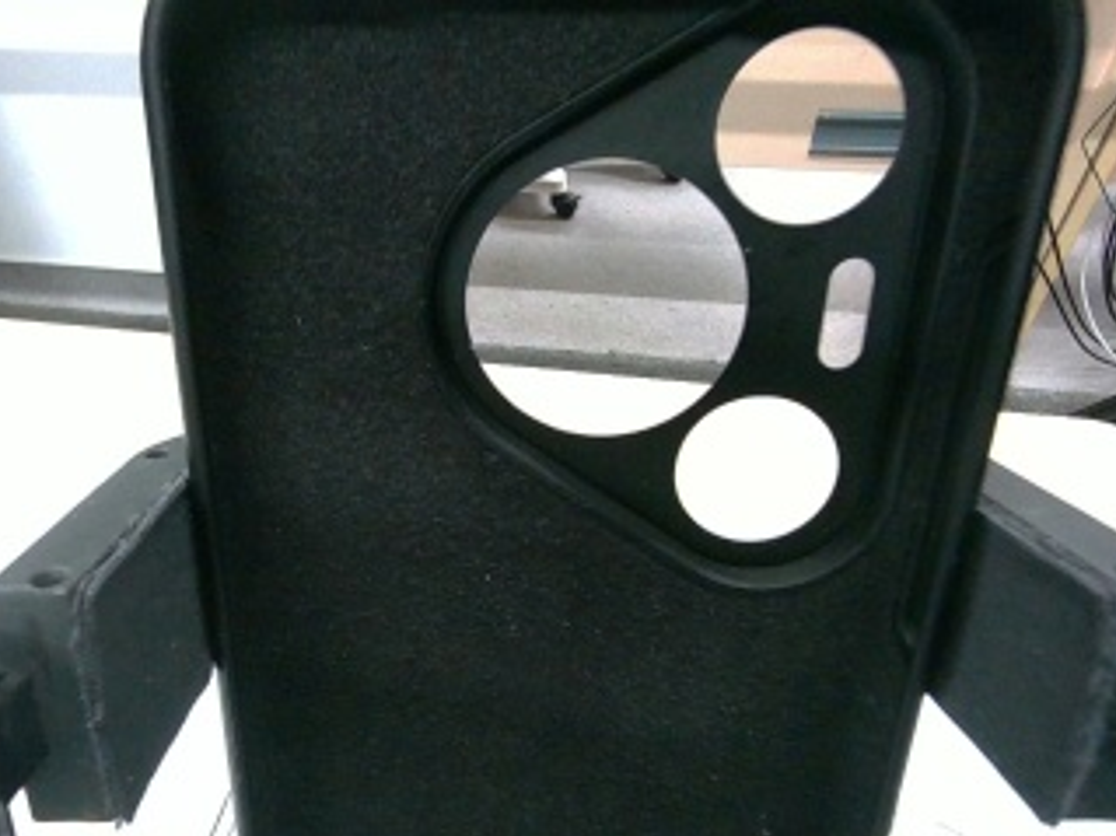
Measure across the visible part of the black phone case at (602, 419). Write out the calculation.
True size ≈ 7.7 cm
Edges: (187, 419), (991, 419)
Apparent size = 991 - 187 = 804 px
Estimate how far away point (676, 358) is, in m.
1.359
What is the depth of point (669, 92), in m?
0.064
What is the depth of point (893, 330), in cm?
7.1
